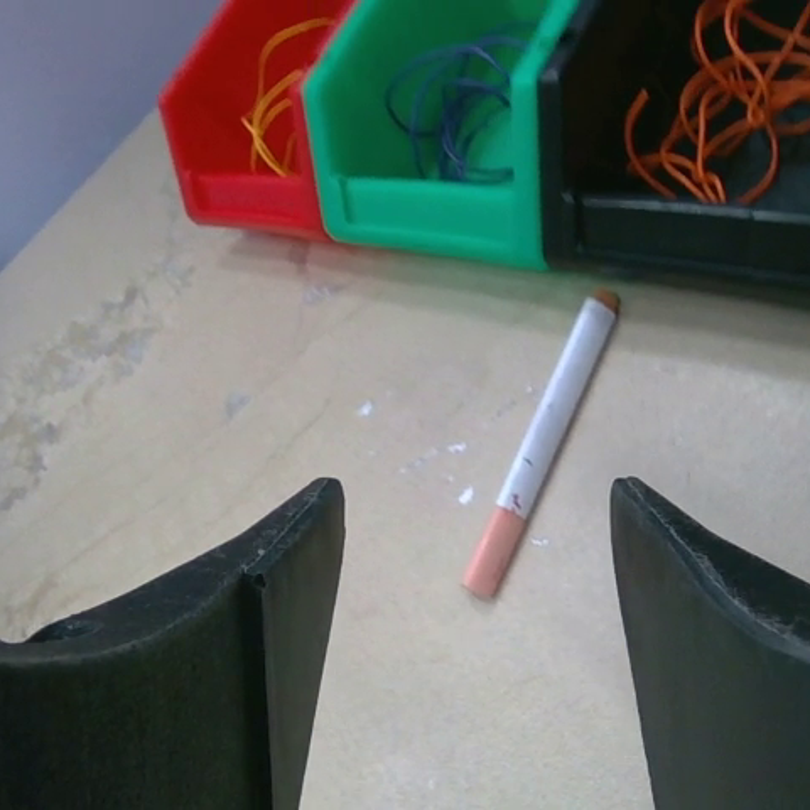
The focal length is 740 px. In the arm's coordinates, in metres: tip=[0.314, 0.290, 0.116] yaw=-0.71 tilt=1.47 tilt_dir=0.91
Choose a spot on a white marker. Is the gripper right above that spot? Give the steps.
White marker: pixel (596, 321)
Spot straight below the gripper: (633, 627)
Gap right in the picture ≈ 0.003 m
Gap up in the picture ≈ 0.112 m
Picture right, in the arm's axes = (cos(yaw), sin(yaw)) = (cos(-0.71), sin(-0.71)) = (0.758, -0.652)
Picture up, in the arm's axes = (-sin(yaw), cos(yaw)) = (0.652, 0.758)
Move = gap right * picture right + gap up * picture up = 0.003 * (0.758, -0.652) + 0.112 * (0.652, 0.758) = (0.075, 0.083) m
Goal = tip + move = (0.314, 0.290) + (0.075, 0.083) = (0.389, 0.373) m
Distance to move = sqrt(0.075^2 + 0.083^2) = 0.112 m
Lined up (within 0.02 m)? 0.112 >= 0.02, so no
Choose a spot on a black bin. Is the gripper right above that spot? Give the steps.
Black bin: pixel (780, 252)
Spot straight below the gripper: (633, 627)
Gap right in the picture ≈ 0.070 m
Gap up in the picture ≈ 0.093 m
Picture right, in the arm's axes = (cos(yaw), sin(yaw)) = (cos(-0.71), sin(-0.71)) = (0.758, -0.652)
Picture up, in the arm's axes = (-sin(yaw), cos(yaw)) = (0.652, 0.758)
Move = gap right * picture right + gap up * picture up = 0.070 * (0.758, -0.652) + 0.093 * (0.652, 0.758) = (0.114, 0.025) m
Goal = tip + move = (0.314, 0.290) + (0.114, 0.025) = (0.428, 0.315) m
Distance to move = sqrt(0.114^2 + 0.025^2) = 0.117 m
Lined up (within 0.02 m)? 0.117 >= 0.02, so no
